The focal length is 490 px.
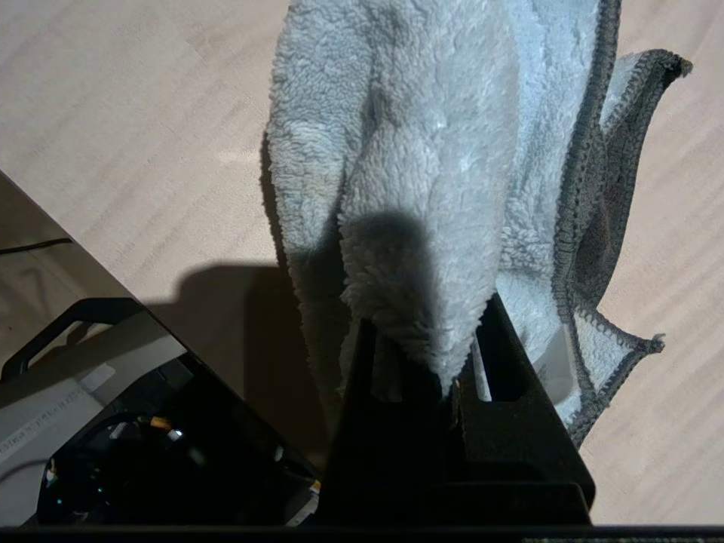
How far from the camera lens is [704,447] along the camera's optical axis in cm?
17.9

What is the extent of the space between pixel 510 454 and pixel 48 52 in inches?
7.24

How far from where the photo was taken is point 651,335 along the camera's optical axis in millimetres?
179

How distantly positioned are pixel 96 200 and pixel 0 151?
1.30 inches

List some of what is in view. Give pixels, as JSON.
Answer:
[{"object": "cloth", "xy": [426, 173]}]

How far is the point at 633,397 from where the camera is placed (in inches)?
6.96

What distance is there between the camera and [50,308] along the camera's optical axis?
1.042 meters

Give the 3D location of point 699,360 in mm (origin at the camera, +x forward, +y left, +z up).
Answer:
(180, -131, -35)

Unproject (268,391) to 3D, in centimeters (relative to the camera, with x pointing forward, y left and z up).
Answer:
(16.6, 3.2, -4.1)

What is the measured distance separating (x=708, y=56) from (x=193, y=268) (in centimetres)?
21.4

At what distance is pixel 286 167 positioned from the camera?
0.397 feet

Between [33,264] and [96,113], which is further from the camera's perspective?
[33,264]

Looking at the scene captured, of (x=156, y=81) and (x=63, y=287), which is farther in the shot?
(x=63, y=287)

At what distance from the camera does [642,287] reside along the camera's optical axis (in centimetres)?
17.9

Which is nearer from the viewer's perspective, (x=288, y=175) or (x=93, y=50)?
(x=288, y=175)

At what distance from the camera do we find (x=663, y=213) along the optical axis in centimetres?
18.2

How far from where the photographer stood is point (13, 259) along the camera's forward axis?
1040 mm

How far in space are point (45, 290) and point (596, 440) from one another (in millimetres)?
1144
